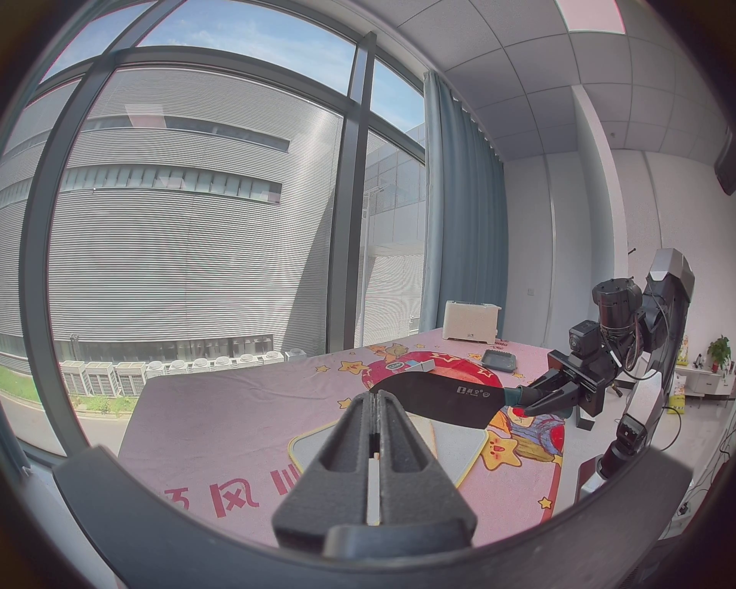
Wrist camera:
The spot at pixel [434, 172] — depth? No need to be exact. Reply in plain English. From the viewpoint of this photo, the spot at pixel [434, 172] is 1.2 metres away.
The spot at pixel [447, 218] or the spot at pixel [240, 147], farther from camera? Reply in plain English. Looking at the spot at pixel [447, 218] and the spot at pixel [240, 147], the one further back is the spot at pixel [447, 218].
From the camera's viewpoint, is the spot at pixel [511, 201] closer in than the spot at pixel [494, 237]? nope
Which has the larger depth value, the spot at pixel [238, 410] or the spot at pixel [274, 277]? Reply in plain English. Checking the spot at pixel [238, 410] against the spot at pixel [274, 277], the farther from the camera turns out to be the spot at pixel [274, 277].
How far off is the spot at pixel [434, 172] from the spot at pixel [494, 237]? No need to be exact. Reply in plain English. The spot at pixel [434, 172] lies at a distance from the spot at pixel [494, 237] of about 1.4 metres.
